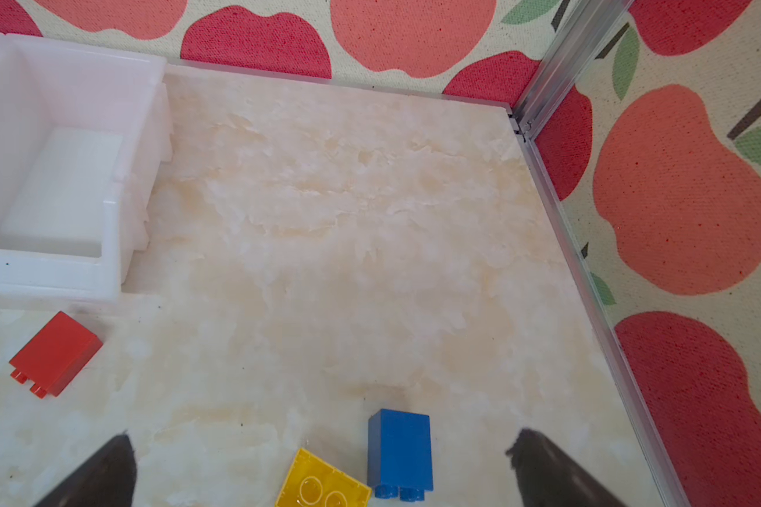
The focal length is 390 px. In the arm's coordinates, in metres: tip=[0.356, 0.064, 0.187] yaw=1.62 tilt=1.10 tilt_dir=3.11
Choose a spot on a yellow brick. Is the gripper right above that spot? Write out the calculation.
Yellow brick: at (323, 499)
Spot straight below the gripper: (279, 502)
Gap right in the image ≈ 0.025 m
Gap up in the image ≈ 0.001 m
Image right, in the arm's axes = (cos(yaw), sin(yaw)) = (cos(1.62), sin(1.62)) = (-0.049, 0.999)
Image up, in the arm's axes = (-sin(yaw), cos(yaw)) = (-0.999, -0.049)
Move = gap right × image right + gap up × image up = 0.025 × (-0.049, 0.999) + 0.001 × (-0.999, -0.049) = (-0.002, 0.025) m
New position = tip + move = (0.356, 0.064) + (-0.002, 0.025) = (0.354, 0.089) m
Length of the move = √((-0.002)² + 0.025²) = 0.025 m
Lined up (within 0.02 m)? 0.025 ≥ 0.02, so no
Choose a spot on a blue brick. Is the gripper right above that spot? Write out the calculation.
Blue brick: at (399, 454)
Spot straight below the gripper: (279, 502)
Gap right in the image ≈ 0.070 m
Gap up in the image ≈ 0.022 m
Image right, in the arm's axes = (cos(yaw), sin(yaw)) = (cos(1.62), sin(1.62)) = (-0.049, 0.999)
Image up, in the arm's axes = (-sin(yaw), cos(yaw)) = (-0.999, -0.049)
Move = gap right × image right + gap up × image up = 0.070 × (-0.049, 0.999) + 0.022 × (-0.999, -0.049) = (-0.025, 0.069) m
New position = tip + move = (0.356, 0.064) + (-0.025, 0.069) = (0.331, 0.133) m
Length of the move = √((-0.025)² + 0.069²) = 0.073 m
Lined up (within 0.02 m)? 0.073 ≥ 0.02, so no
